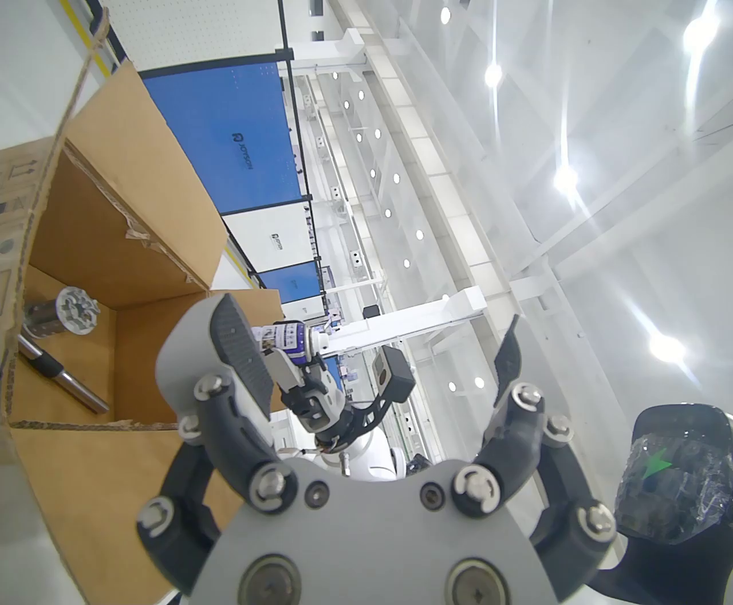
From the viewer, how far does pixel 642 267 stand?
10.138 ft

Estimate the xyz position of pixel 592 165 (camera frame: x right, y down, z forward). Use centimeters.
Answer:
(283.0, -178.1, 338.4)

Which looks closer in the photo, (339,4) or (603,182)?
(603,182)

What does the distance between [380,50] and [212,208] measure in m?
7.300

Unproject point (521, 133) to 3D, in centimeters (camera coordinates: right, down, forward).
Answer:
(216.9, -248.9, 392.0)

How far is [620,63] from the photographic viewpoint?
256.9cm

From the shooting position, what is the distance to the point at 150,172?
30.8cm

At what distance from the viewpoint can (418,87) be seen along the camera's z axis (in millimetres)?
5339

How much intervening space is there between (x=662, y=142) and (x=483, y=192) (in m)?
2.471

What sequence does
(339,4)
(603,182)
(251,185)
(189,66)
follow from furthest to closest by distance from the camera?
(339,4)
(603,182)
(251,185)
(189,66)

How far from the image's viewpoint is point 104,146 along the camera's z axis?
24.6 centimetres

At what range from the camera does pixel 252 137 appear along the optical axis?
2286 millimetres

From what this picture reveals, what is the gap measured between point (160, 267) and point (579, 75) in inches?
179.74

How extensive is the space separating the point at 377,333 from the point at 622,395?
142.20 inches

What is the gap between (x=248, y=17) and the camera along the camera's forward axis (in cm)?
156.5

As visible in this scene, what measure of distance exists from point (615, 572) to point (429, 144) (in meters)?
6.019

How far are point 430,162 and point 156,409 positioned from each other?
5.631m

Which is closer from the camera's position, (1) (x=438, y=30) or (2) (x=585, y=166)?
(2) (x=585, y=166)

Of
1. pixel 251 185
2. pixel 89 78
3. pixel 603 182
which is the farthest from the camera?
pixel 603 182

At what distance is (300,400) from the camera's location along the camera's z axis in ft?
0.951

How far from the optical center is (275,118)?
2201 mm

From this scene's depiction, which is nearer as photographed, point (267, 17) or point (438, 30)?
point (267, 17)

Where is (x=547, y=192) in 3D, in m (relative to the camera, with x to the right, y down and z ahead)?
(2.585, -1.634, 3.992)
